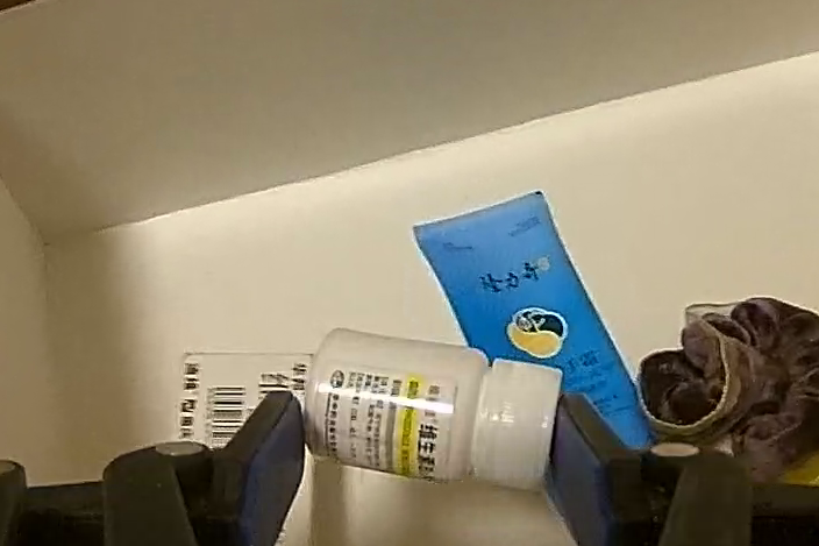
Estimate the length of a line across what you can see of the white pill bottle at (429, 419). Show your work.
Physical span ≈ 2.5 cm
Opposite edges: (421, 478), (440, 344)
Span in pixels = √((440 − 421)² + (478 − 344)²) = 135 px
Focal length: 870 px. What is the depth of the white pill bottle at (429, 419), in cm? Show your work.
Depth = focal length × physical span / span in pixels = 870 × 2.5 / 135 = 16.1 cm
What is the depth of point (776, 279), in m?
0.28
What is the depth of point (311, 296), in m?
0.27
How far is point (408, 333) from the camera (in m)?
0.27
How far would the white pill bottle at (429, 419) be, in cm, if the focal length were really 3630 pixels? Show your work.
Depth = focal length × physical span / span in pixels = 3630 × 2.5 / 135 = 67.2 cm
